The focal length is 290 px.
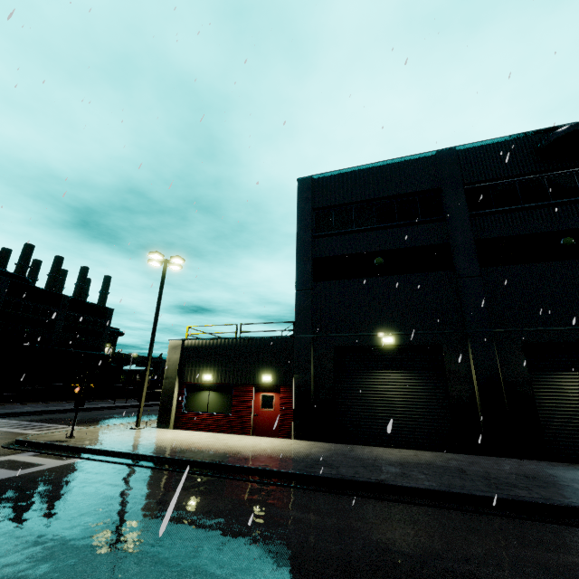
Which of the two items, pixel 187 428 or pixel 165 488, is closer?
pixel 165 488

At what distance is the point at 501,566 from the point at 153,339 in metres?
17.0

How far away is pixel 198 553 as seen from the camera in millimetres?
4797

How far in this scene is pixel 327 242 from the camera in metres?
16.6

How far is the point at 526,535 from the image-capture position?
18.7 feet

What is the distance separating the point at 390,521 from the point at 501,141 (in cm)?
1802

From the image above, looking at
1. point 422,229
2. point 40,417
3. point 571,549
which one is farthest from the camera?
point 40,417

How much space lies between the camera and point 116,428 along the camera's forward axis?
1572 cm

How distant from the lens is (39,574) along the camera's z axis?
4.16 meters

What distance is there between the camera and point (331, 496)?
746cm

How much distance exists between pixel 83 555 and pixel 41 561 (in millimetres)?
568

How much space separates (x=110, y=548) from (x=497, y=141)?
69.6 ft

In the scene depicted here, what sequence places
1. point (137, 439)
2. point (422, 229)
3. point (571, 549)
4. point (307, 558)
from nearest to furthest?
point (307, 558) → point (571, 549) → point (137, 439) → point (422, 229)

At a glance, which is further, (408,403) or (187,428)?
(187,428)

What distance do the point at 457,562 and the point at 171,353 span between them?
1598cm

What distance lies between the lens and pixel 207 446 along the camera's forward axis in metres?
11.7

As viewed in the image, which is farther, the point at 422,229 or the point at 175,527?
the point at 422,229

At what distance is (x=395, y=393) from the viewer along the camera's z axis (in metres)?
13.4

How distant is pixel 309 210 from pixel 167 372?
12753 millimetres

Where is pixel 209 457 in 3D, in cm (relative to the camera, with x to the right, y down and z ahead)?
(-277, 580, 1000)

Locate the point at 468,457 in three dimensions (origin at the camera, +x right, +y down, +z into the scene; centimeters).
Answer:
(679, 638, 1101)

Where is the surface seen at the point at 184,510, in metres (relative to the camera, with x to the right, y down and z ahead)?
(-2.33, 4.88, 6.39)

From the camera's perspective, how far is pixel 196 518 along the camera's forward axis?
237 inches
